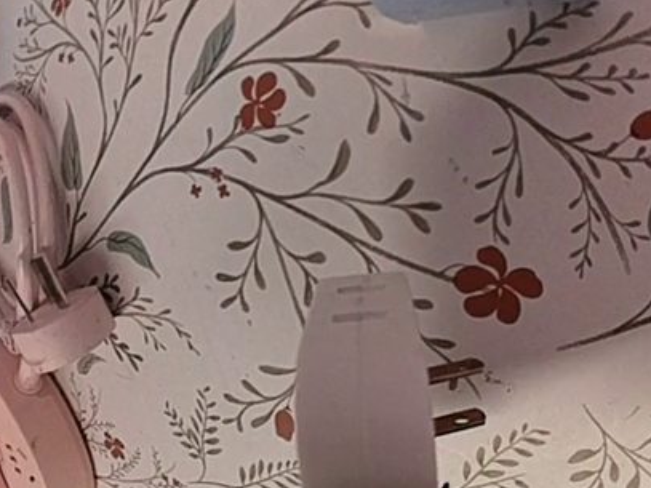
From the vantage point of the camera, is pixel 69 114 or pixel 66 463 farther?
pixel 66 463

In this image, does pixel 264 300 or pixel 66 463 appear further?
pixel 66 463

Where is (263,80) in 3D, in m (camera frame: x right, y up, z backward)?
(-0.017, 0.042, -0.138)

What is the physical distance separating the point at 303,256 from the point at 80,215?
0.322 ft

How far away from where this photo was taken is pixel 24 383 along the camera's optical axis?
211 millimetres

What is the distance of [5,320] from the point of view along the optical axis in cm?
23.5

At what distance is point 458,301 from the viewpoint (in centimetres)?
12.4

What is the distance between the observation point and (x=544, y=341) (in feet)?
0.378

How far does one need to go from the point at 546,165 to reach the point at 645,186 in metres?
0.022

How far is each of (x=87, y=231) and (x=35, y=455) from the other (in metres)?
0.104

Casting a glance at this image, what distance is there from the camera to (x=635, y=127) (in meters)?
0.096

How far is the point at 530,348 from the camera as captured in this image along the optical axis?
0.384ft

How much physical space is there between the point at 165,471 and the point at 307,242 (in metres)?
0.123

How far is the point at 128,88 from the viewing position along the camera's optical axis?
0.538 ft

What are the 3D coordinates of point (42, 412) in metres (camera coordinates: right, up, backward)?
(-0.127, -0.074, -0.214)

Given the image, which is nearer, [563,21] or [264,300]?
[563,21]

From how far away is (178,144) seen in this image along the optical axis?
157 millimetres

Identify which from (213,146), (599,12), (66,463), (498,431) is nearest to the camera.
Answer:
(599,12)

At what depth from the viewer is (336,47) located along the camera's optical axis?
0.126 meters

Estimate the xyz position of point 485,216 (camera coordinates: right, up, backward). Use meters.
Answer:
(0.035, 0.006, -0.116)

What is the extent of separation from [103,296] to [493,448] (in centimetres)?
14.5

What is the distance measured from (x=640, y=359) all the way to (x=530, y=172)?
1.91 inches

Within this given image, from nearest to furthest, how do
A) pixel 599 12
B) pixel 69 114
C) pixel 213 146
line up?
1. pixel 599 12
2. pixel 213 146
3. pixel 69 114
